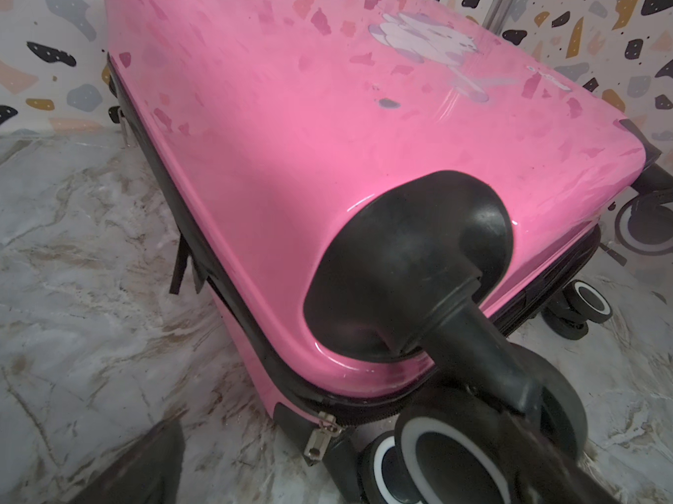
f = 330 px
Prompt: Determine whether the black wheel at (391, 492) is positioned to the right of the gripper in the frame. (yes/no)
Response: Yes.

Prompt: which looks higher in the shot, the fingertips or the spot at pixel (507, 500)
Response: The fingertips.

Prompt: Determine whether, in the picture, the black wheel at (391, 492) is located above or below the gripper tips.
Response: Below.

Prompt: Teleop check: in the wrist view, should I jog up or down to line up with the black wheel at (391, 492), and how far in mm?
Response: Down by 144 millimeters.

